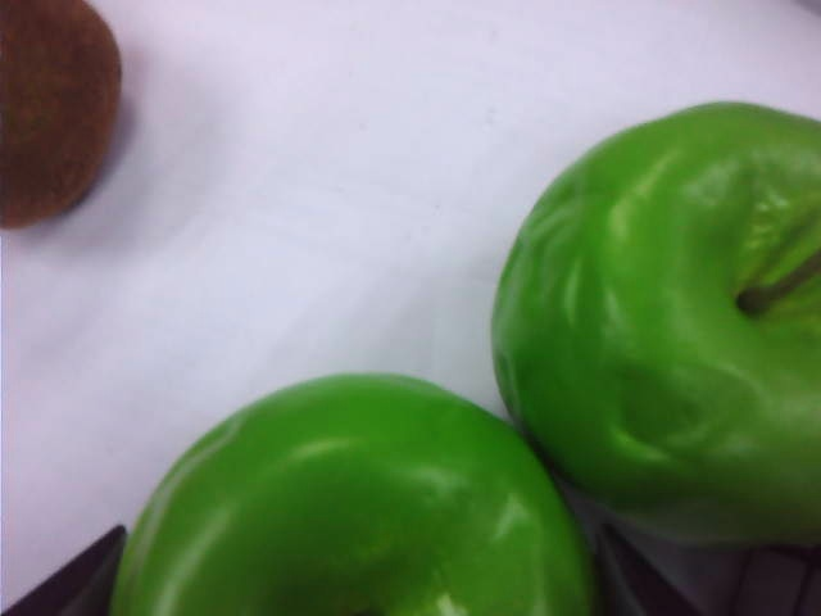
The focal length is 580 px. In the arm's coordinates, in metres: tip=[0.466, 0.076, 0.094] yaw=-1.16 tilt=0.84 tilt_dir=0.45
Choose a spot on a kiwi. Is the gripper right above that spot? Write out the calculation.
Kiwi: at (58, 45)
Where the gripper would land: (363, 533)
Error right in the picture ≈ -0.081 m
Error up in the picture ≈ 0.107 m
Picture right, in the arm's axes = (cos(yaw), sin(yaw)) = (cos(-1.16), sin(-1.16)) = (0.399, -0.917)
Picture up, in the arm's axes = (-sin(yaw), cos(yaw)) = (0.917, 0.399)
Move = error right * picture right + error up * picture up = -0.081 * (0.399, -0.917) + 0.107 * (0.917, 0.399) = (0.066, 0.117) m
Goal = tip + move = (0.466, 0.076) + (0.066, 0.117) = (0.532, 0.193) m
Length of the move = sqrt(0.066^2 + 0.117^2) = 0.134 m
Lined up (within 0.02 m)? 0.134 >= 0.02, so no
